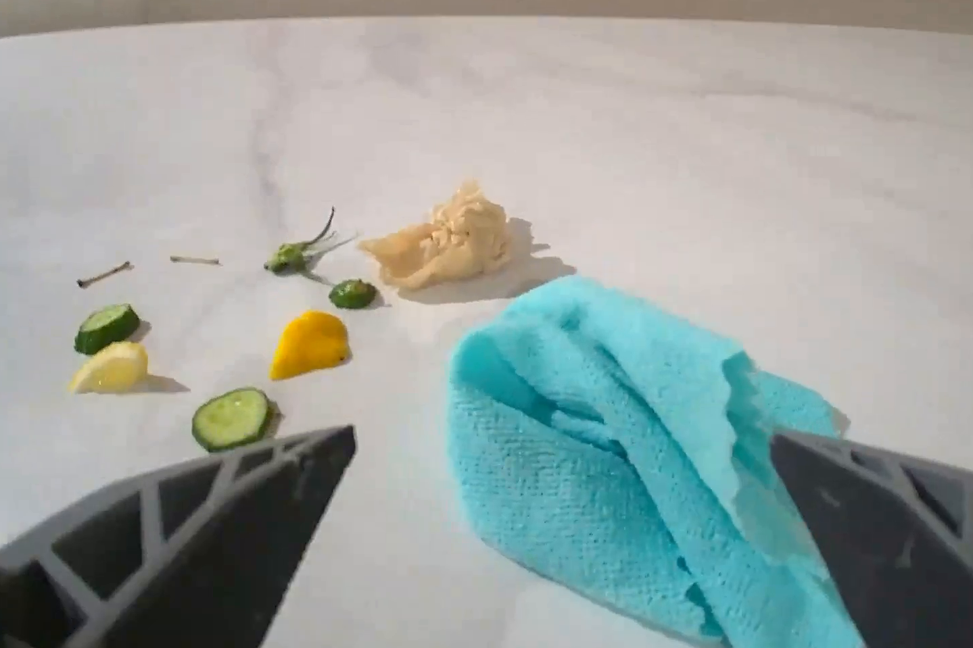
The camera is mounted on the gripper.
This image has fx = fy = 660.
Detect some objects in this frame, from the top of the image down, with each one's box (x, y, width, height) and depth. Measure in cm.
1. crumpled beige paper: [358, 180, 153, 111], 29.7 cm
2. cucumber slice: [74, 303, 67, 52], 26.5 cm
3. yellow pepper piece: [269, 311, 81, 69], 25.8 cm
4. lemon wedge: [68, 341, 81, 52], 24.0 cm
5. cucumber slice: [191, 387, 81, 65], 22.6 cm

